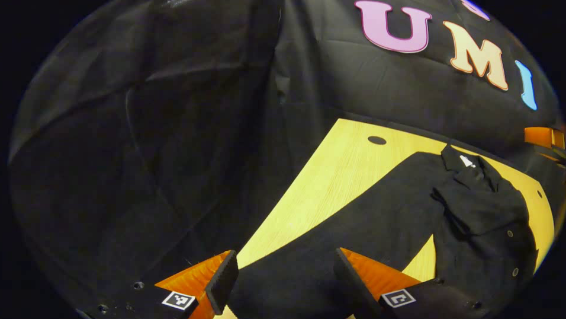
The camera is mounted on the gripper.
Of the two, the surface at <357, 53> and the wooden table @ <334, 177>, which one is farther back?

The farther one is the surface at <357, 53>.

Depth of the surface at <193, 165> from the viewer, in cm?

Maybe 37.9 cm.

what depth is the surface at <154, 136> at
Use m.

The camera is 0.272 m from the surface at <154, 136>.

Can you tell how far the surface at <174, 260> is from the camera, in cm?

Estimated at 31.5 cm.

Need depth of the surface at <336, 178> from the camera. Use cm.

31.2 cm from the camera.

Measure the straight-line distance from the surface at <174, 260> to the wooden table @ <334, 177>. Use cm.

40.3 cm or so.

